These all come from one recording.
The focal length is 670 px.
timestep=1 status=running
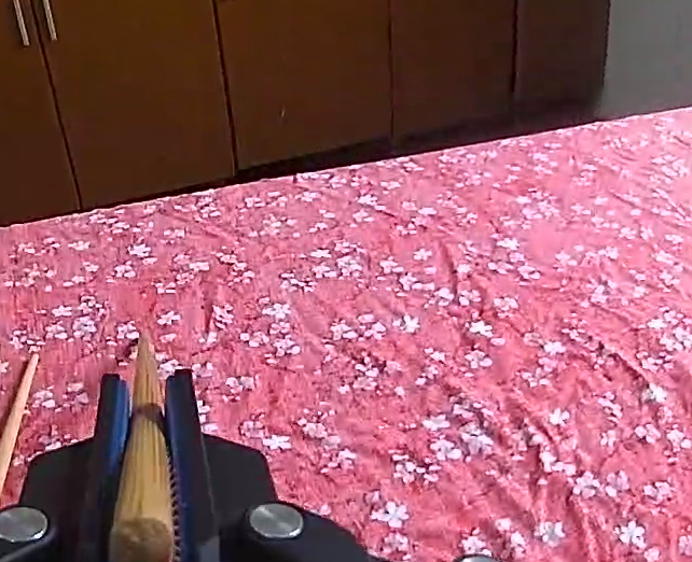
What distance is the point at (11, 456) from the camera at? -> roughly 25.4 cm
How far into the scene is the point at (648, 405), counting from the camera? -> roughly 28.7 cm
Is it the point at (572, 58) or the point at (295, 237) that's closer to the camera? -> the point at (295, 237)
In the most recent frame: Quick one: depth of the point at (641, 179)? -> roughly 45.2 cm
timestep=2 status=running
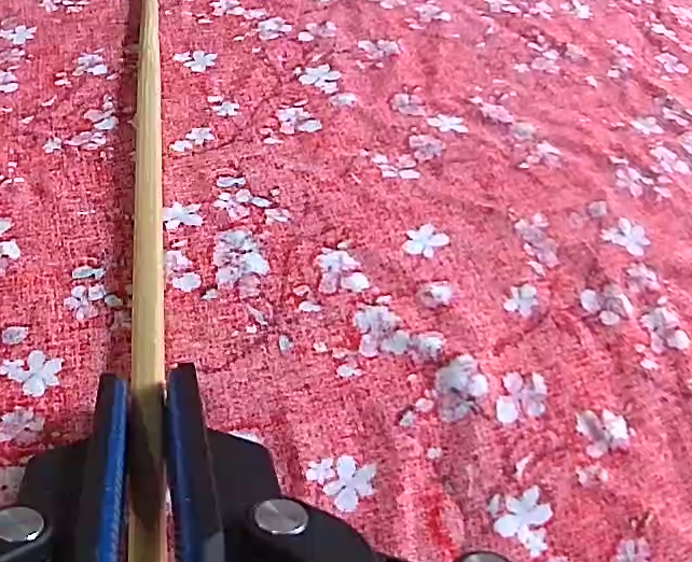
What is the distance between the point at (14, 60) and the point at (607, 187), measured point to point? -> roughly 18.7 cm
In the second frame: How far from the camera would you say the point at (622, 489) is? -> roughly 12.5 cm
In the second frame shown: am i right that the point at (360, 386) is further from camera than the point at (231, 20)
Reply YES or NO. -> NO
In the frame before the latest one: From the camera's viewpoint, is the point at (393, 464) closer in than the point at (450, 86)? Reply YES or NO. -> YES
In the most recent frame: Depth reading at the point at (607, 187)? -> roughly 17.2 cm
